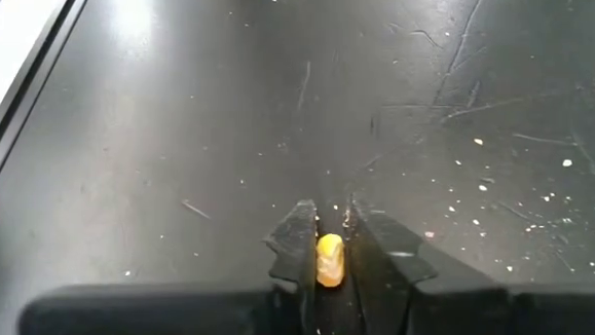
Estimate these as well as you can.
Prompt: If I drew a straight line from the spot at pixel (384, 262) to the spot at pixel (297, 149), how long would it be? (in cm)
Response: 5.8 centimetres

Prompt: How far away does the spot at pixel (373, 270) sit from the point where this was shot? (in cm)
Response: 8.3 centimetres

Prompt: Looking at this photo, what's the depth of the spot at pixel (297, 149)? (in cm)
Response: 12.3 centimetres

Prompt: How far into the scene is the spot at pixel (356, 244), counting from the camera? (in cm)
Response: 9.6 centimetres

